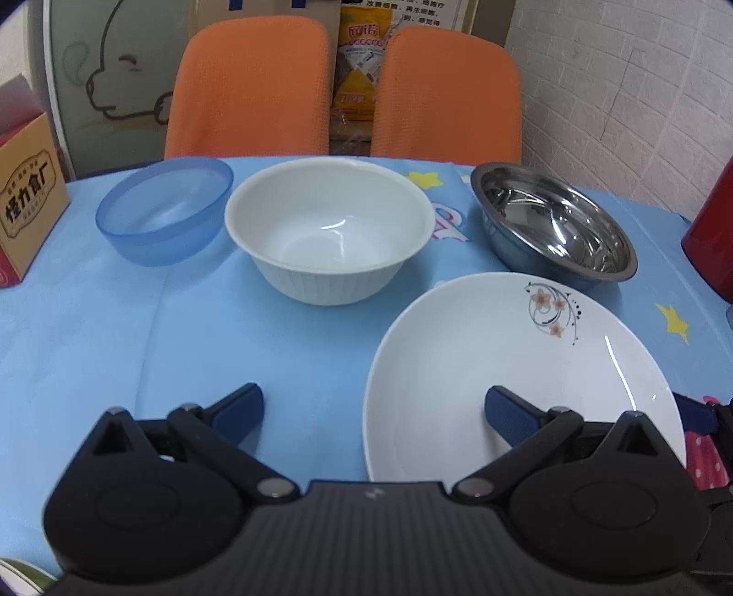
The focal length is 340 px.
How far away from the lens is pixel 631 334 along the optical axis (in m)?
0.162

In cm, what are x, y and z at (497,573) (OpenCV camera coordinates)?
(1.8, 4.0, 3.7)

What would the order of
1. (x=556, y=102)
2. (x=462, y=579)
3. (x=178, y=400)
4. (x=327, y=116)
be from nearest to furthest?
(x=462, y=579)
(x=178, y=400)
(x=327, y=116)
(x=556, y=102)

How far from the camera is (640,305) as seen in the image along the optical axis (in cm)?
23.2

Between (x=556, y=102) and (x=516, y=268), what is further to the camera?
(x=556, y=102)

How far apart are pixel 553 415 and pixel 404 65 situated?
740 mm

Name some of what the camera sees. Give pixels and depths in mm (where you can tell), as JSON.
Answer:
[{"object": "white ribbed bowl", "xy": [330, 229], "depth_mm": 222}, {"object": "white flower-patterned plate", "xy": [513, 366], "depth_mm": 174}, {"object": "steel bowl", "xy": [554, 220], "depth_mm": 249}, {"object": "blue plastic bowl", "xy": [167, 211], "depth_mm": 226}, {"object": "cardboard box", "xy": [27, 201]}]

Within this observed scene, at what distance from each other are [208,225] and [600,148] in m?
0.801

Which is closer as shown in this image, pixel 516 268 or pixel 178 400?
pixel 178 400

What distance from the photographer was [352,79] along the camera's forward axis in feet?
2.779

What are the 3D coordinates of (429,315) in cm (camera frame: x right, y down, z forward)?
(2.4, 0.5, 16.0)

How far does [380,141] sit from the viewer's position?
67.1 centimetres

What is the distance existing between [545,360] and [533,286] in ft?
0.142

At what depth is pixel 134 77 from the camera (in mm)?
788

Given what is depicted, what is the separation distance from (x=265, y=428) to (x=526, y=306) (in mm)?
152

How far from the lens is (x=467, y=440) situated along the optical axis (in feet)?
0.480

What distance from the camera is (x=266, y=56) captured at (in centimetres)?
51.9

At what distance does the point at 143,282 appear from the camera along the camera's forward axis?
17.9cm
